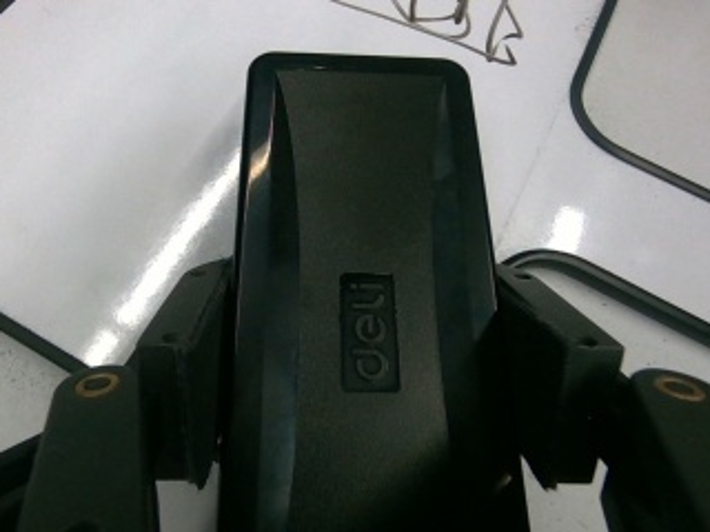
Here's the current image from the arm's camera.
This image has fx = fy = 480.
Could you tell me how far apart the point at column 187, row 83 and the point at column 600, row 145 really are? Give it in cm. Number only.

11.9

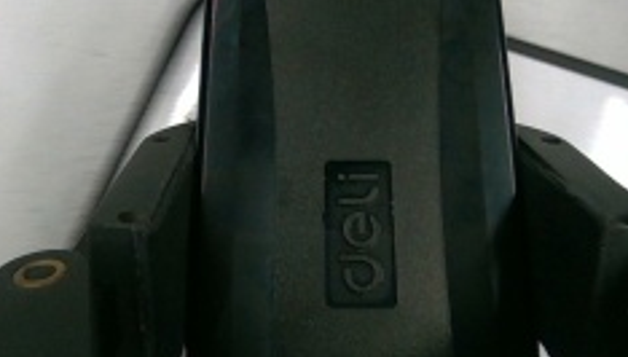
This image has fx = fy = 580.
Could you tell me how far apart the point at column 344, row 191 and the point at column 567, row 175 really are? Give it in cm. Number only.

2.9

